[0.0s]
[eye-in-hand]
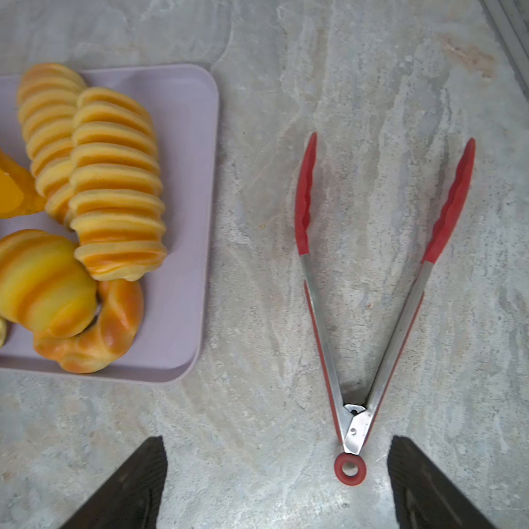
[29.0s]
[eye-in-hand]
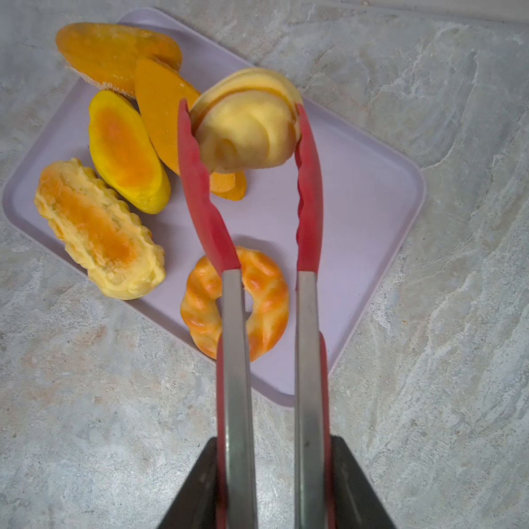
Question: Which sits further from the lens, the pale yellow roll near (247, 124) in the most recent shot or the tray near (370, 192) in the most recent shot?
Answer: The tray is the farther one.

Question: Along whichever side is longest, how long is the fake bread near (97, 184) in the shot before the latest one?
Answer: around 14.3 cm

